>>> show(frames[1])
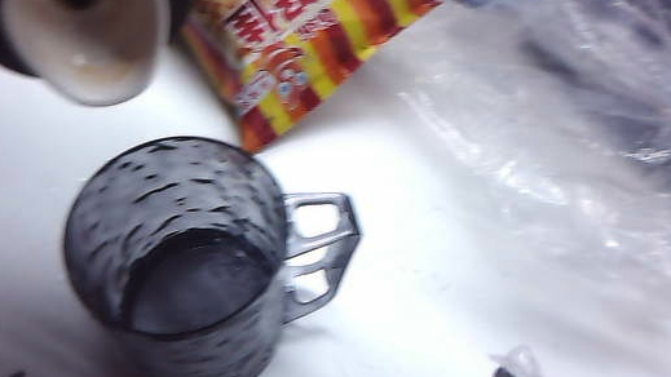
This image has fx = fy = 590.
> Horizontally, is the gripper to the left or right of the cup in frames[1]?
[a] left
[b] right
b
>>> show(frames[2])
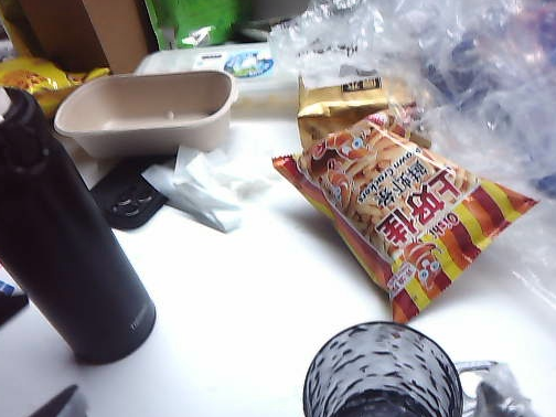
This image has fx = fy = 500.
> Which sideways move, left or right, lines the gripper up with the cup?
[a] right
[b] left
a
